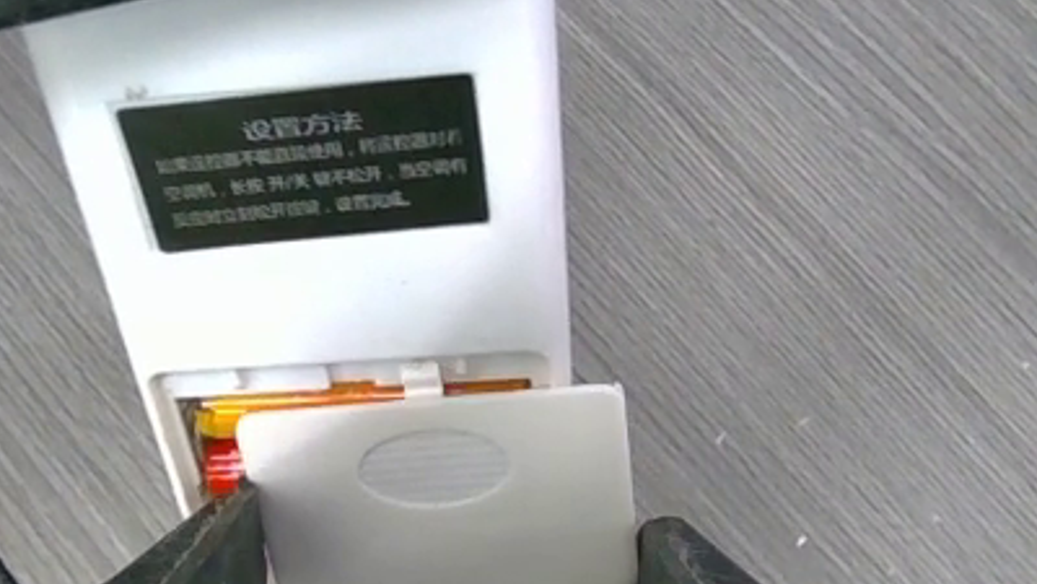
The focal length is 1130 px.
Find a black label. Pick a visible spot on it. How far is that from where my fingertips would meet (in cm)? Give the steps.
Where the fingertips would meet: at (449, 536), depth ≈ 14.9 cm
Black label: at (348, 159), depth ≈ 11.6 cm
Forward = object depth − fingertip depth = 11.6 − 14.9 = -3.3 cm
Right of the fingertips ≈ -1.0 cm
Down from the fingertips ≈ -4.3 cm
Straight-line distance = √(forward² + right² + down²) = √((-3.3)² + (-1.0)² + (-4.3)²) = 5.5 cm
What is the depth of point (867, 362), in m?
0.31
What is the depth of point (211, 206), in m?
0.12
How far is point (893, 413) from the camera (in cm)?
30.5
